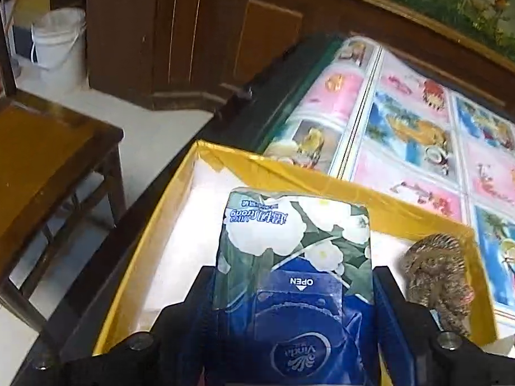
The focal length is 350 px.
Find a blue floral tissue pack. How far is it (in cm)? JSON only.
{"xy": [293, 323], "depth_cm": 9.5}
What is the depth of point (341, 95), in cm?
41.0
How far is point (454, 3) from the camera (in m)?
1.078
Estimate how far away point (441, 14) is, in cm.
110.4
